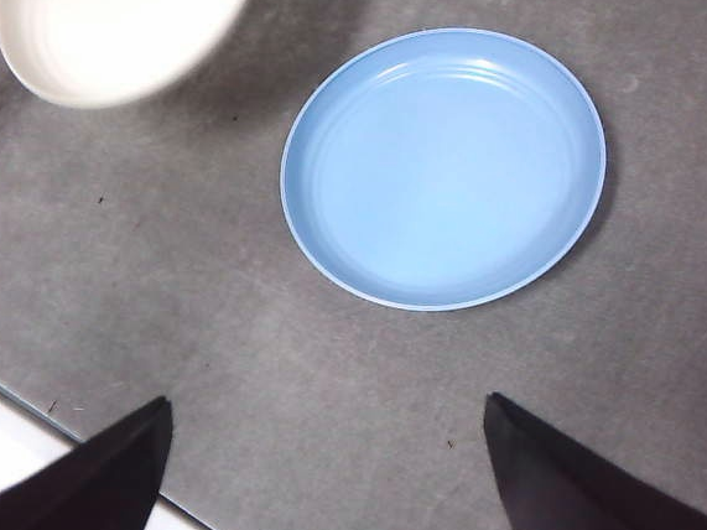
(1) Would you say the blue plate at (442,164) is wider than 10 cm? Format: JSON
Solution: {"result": true}
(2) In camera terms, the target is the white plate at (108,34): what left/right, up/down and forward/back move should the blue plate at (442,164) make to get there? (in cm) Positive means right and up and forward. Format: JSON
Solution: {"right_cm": -24.9, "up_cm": 11.7, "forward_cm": 7.1}
